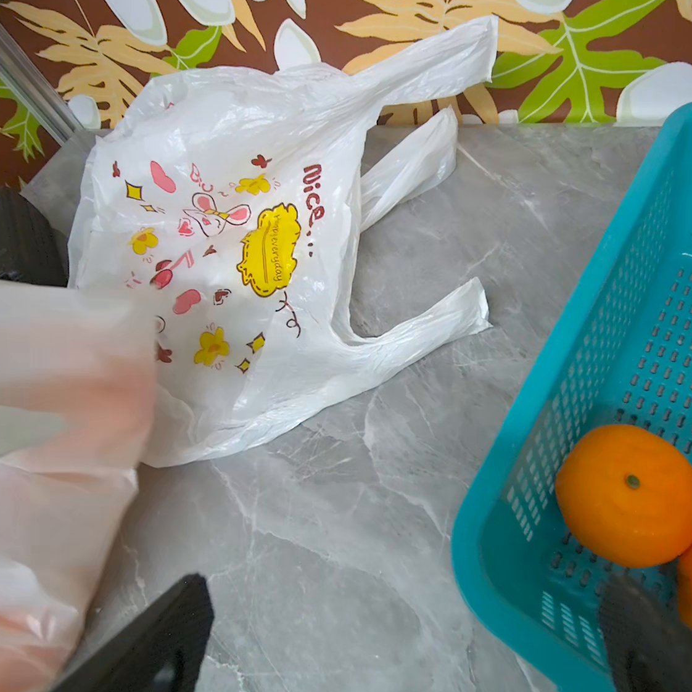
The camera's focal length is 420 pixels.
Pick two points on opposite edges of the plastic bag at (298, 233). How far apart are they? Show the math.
True size ≈ 28.9 cm
Opposite edges: (270, 75), (329, 404)
Apparent size = √((329 - 270)² + (404 - 75)²) = 334 px
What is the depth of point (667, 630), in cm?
7.5
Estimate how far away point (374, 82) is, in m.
0.362
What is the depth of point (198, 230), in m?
0.448
